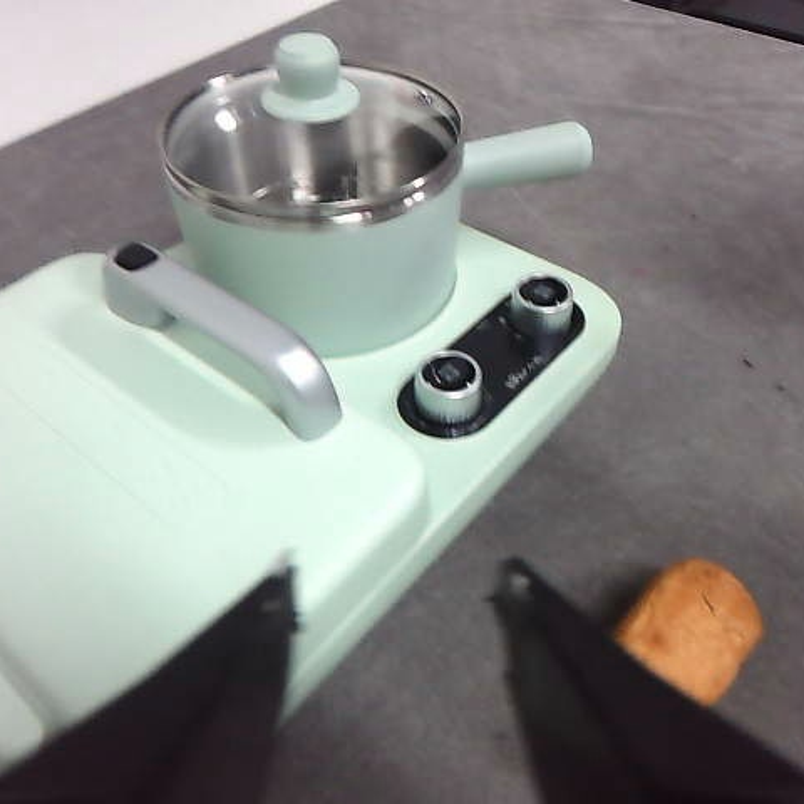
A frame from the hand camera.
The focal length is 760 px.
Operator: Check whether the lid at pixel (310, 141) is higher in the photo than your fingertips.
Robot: yes
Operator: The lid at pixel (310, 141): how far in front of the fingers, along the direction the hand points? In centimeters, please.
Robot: 29.9 cm
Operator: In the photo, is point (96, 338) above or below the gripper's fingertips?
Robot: above
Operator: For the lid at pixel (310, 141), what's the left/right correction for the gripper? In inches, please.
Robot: 1.8 in left
